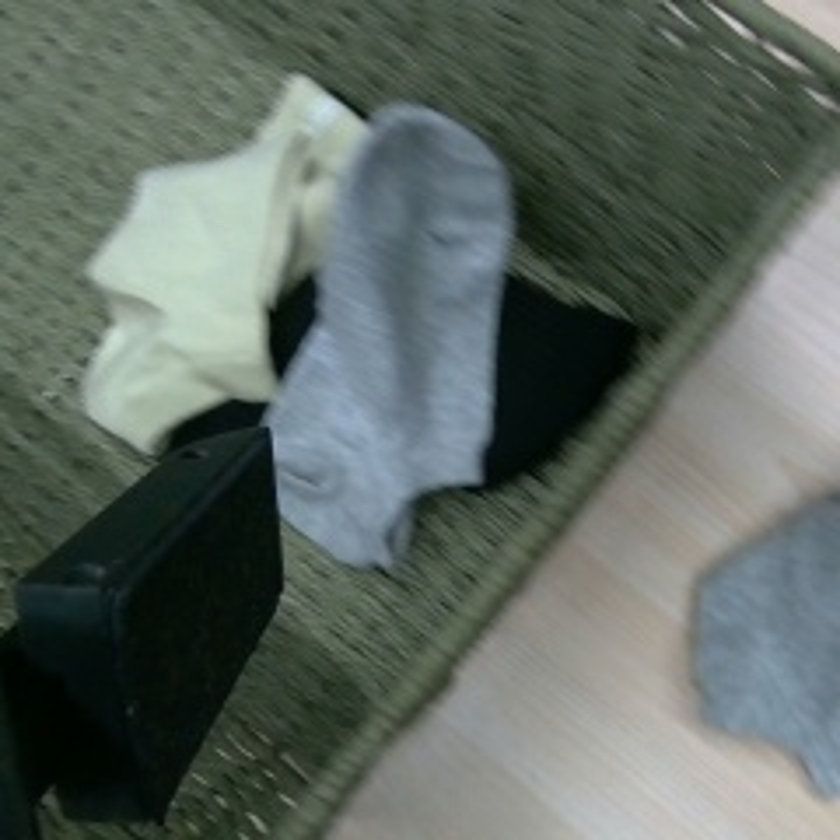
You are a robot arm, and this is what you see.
Is the light grey sock at pixel (379,411)'s width under 0.028m? True or false?

false

length the light grey sock at pixel (379,411) please
Tell me briefly.

Around 0.149m long.

If I'm looking through this camera, how far away is the light grey sock at pixel (379,411)? Answer in a sentence.

I'd say 0.248m.

